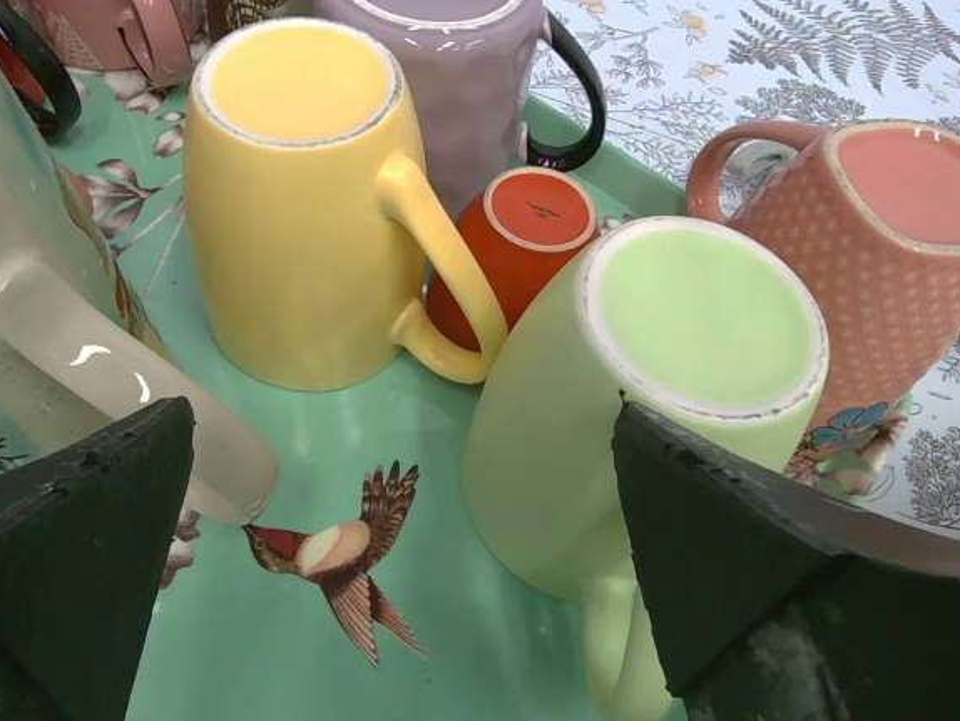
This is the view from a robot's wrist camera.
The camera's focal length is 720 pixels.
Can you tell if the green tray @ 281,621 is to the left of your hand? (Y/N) Y.
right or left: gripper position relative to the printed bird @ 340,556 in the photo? right
